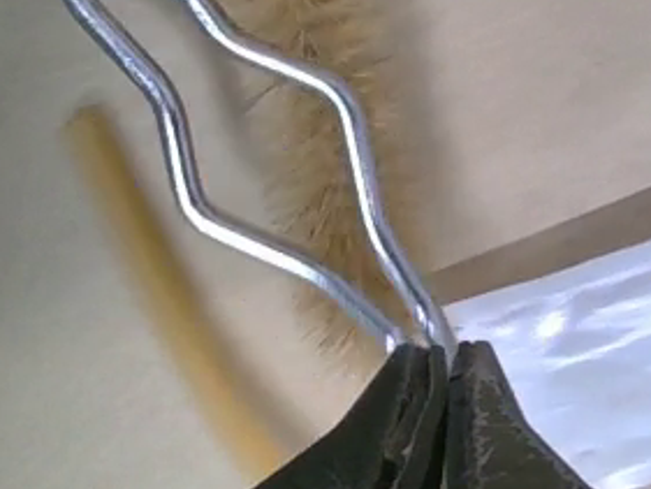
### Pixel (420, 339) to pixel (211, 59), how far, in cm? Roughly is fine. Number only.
7

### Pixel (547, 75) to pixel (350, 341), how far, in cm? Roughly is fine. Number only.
7

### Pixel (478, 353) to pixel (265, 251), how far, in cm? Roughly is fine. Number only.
7

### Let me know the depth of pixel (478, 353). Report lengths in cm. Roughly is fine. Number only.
13

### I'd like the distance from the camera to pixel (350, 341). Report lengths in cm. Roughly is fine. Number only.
20

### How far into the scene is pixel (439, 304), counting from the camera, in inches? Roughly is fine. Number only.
8

